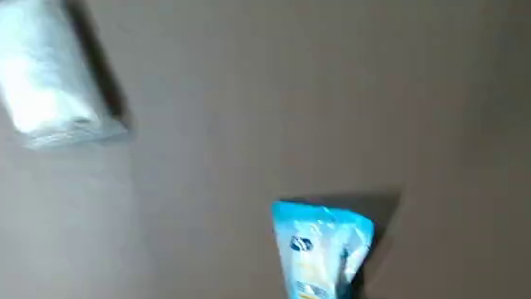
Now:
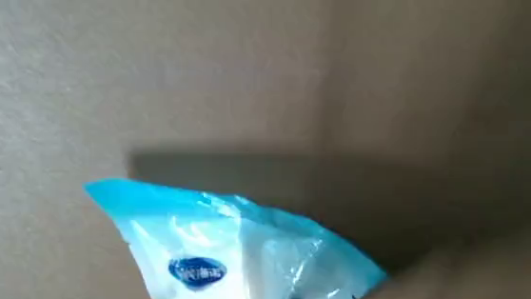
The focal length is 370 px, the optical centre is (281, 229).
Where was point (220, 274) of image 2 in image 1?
[310, 245]
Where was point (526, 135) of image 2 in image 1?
[431, 190]
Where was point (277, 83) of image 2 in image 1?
[340, 173]
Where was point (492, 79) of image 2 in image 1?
[412, 171]
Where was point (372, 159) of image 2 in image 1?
[374, 199]
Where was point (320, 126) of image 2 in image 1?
[354, 187]
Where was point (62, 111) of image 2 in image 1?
[267, 183]
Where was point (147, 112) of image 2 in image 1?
[295, 183]
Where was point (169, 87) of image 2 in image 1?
[304, 175]
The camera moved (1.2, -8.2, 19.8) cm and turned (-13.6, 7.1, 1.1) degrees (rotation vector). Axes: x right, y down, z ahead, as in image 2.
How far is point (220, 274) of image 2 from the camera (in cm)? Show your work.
Match in image 1: (310, 245)
Lens distortion: small
Corrected for the turn = (310, 245) rotated by (13.6, -7.1, -1.1) degrees = (263, 156)
Disparity in y = 156 − 274 = -118 px
Pixels from centre = 156 − 229 = -73 px
Depth = (focal length × move down − pixels from centre × move ahead) / disparity = (370 × (-8.2) − (-73) × 19.8) / (-118) = (-3034 − (-1445.4)) / (-118) = -1588.6 / (-118) = 13.5 cm
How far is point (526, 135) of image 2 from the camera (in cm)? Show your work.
Match in image 1: (431, 190)
Lens distortion: small
Corrected for the turn = (431, 190) rotated by (13.6, -7.1, -1.1) degrees = (385, 98)
Disparity in x = 385 − 526 = -141 px
Pixels from centre = 385 − 281 = 104 px
Depth = (focal length × move right − pixels from centre × move ahead) / disparity = (370 × 1.2 − 104 × 19.8) / (-141) = (444 − 2059.2) / (-141) = -1615.2 / (-141) = 11.5 cm
